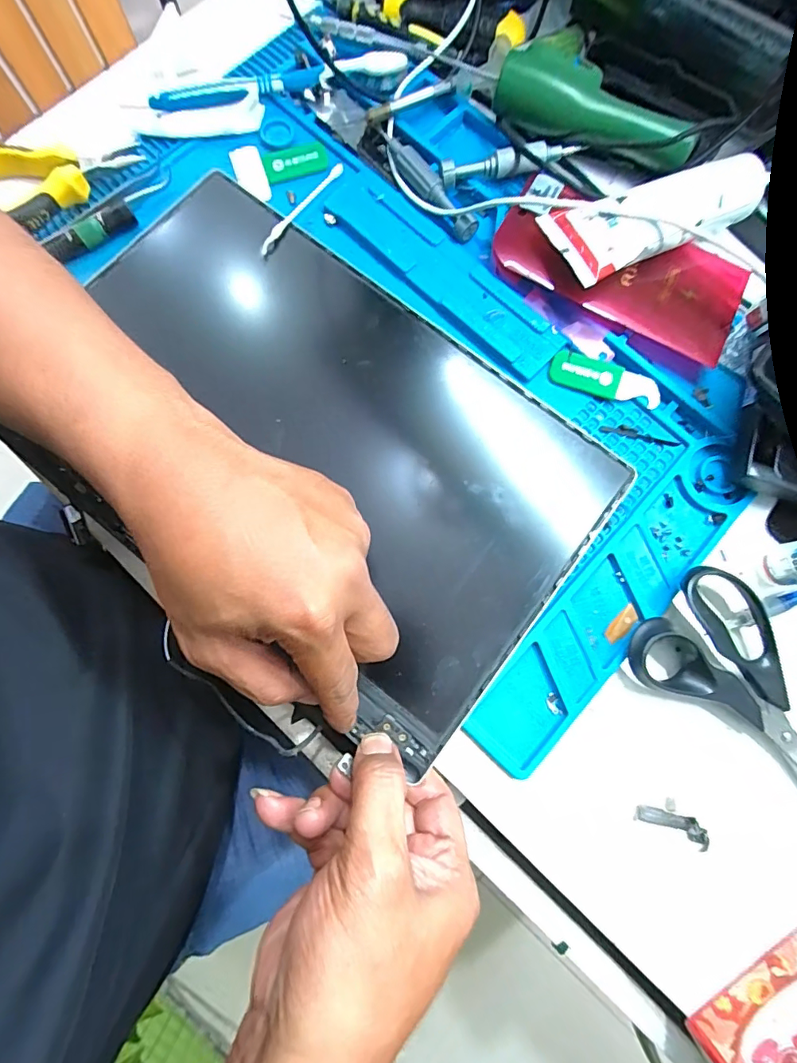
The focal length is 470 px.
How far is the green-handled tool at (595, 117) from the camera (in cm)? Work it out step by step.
Edges: (498, 74), (696, 134)
Actual size parallel to the image plane: about 13.8 cm
Apparent size = sqrt((696 - 498)^2 + (134 - 74)^2) = 207 px
Distance from the camera = focal length * actual size / apparent size = 470 * 13.8 / 207 = 31.3 cm
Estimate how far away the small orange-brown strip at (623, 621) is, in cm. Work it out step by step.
Edges: (635, 609), (607, 641)
Actual size parallel to the image plane: about 2.5 cm
Apparent size = sqrt((635 - 607)^2 + (641 - 609)^2) = 43 px
Distance from the camera = focal length * actual size / apparent size = 470 * 2.5 / 43 = 27.3 cm
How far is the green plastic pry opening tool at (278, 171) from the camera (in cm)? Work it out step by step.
Edges: (237, 182), (324, 147)
Actual size parallel to the image plane: about 6.6 cm
Apparent size = sqrt((324 - 237)^2 + (182 - 147)^2) = 94 px
Distance from the camera = focal length * actual size / apparent size = 470 * 6.6 / 94 = 33.0 cm
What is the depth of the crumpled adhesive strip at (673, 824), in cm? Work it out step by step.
Edges: (637, 806), (710, 841)
Actual size parallel to the image plane: about 4.4 cm
Apparent size = sqrt((710 - 637)^2 + (841 - 806)^2) = 81 px
Distance from the camera = focal length * actual size / apparent size = 470 * 4.4 / 81 = 25.5 cm
